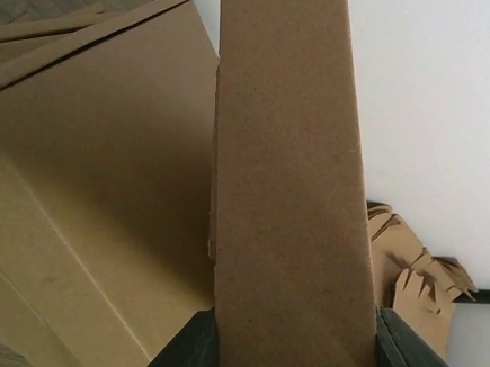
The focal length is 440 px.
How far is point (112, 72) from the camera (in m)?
0.168
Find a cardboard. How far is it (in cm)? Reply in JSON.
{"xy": [293, 289], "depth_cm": 8.8}
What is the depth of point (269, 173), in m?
0.095
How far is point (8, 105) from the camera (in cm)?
13.2
